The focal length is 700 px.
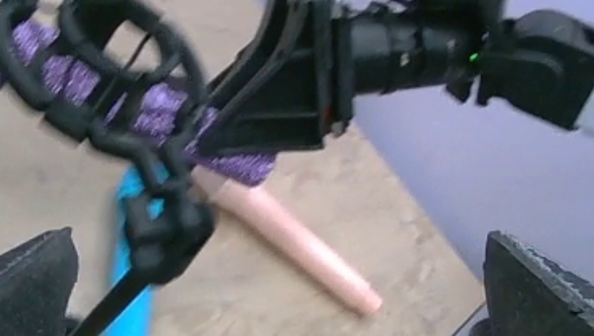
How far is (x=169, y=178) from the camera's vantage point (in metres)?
0.26

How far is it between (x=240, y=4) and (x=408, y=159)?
321mm

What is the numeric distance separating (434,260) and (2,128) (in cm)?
52.8

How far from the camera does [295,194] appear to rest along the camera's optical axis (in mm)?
789

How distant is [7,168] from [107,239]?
3.98 inches

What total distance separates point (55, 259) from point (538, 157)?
79.6 cm

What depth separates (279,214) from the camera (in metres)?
0.70

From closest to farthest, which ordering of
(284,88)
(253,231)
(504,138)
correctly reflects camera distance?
(284,88) < (253,231) < (504,138)

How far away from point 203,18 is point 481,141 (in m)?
0.39

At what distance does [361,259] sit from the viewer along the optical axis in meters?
0.79

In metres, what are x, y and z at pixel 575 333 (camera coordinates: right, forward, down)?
(0.039, 0.098, 0.023)

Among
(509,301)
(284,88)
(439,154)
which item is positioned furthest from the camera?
(439,154)

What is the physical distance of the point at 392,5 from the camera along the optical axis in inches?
18.71

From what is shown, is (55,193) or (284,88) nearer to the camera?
(284,88)

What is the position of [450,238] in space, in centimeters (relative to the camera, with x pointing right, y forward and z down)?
(20.9, 94.5, 9.5)

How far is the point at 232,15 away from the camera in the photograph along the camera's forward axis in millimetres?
943

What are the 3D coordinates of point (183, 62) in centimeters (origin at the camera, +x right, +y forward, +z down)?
(-4.8, 29.5, -4.5)

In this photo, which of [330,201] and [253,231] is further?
[330,201]

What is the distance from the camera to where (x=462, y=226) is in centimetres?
93.3

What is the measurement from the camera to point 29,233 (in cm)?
55.8

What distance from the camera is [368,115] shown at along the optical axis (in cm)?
97.4

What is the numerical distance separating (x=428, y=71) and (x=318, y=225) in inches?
13.37

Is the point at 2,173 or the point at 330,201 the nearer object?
the point at 2,173
